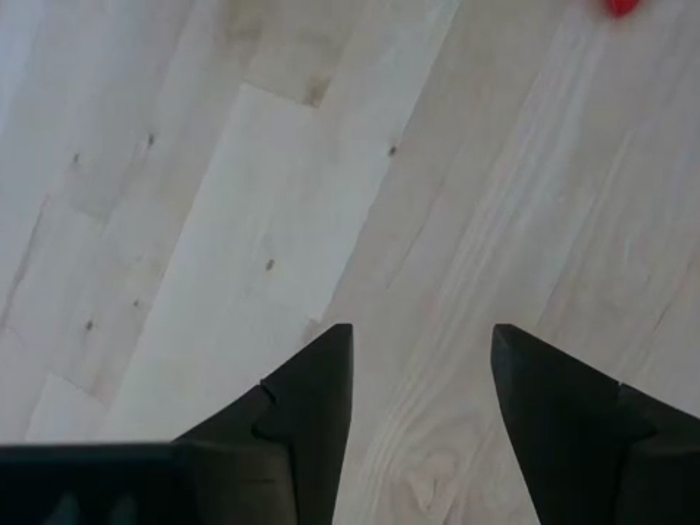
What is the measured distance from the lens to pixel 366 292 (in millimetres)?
231

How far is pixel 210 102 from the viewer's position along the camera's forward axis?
0.261 m

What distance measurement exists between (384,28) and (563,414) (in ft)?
0.708

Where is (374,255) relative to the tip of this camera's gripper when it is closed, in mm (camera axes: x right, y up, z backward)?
(-6, 23, -123)

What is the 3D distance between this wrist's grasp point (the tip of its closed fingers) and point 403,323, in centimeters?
11.8

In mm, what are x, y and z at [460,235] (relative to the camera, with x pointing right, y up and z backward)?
(52, 13, -219)

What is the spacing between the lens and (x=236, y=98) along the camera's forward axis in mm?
256

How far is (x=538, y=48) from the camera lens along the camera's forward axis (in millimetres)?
211

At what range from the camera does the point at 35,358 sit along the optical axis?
289mm

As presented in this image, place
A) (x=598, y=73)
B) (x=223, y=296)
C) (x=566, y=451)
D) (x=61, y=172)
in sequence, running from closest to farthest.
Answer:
(x=566, y=451) < (x=598, y=73) < (x=223, y=296) < (x=61, y=172)

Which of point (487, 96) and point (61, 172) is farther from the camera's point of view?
point (61, 172)

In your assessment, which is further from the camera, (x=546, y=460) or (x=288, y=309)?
(x=288, y=309)

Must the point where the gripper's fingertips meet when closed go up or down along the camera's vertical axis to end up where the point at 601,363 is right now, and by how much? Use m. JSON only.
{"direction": "down", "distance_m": 0.024}

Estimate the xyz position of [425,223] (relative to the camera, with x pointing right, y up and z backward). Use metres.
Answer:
(0.036, 0.018, -0.224)

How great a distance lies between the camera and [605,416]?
0.061 meters

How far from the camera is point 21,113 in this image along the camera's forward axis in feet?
0.980

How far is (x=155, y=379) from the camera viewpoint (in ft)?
0.869

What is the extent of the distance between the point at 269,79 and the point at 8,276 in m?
0.199

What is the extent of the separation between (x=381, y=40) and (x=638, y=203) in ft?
0.470

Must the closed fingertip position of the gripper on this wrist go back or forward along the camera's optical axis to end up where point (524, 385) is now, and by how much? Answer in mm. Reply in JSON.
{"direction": "back", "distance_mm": 24}

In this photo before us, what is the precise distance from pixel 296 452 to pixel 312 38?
23.0 centimetres

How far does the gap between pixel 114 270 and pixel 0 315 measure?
86 mm

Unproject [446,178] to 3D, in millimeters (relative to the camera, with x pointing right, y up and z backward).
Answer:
(46, 40, -222)

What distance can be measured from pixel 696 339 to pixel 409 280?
0.413 ft

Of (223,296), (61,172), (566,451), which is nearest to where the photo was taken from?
(566,451)

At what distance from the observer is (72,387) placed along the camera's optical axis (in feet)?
0.921

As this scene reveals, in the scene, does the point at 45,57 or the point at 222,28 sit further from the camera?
the point at 45,57
